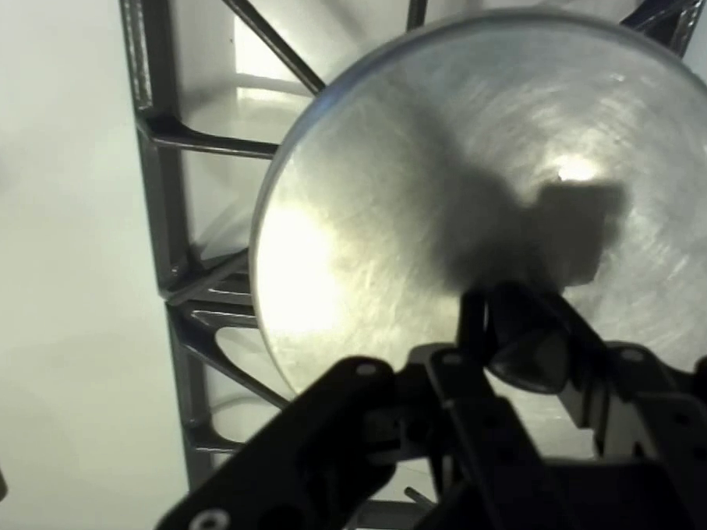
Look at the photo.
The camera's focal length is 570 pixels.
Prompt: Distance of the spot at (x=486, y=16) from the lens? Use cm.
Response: ~13.3 cm.

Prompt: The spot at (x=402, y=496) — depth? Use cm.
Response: ~48.5 cm.

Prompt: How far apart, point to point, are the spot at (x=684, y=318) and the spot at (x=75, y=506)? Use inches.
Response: ~19.9 in.

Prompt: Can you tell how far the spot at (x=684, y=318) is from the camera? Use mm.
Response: ~160 mm.

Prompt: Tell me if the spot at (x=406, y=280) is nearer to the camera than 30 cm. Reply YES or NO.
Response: YES.

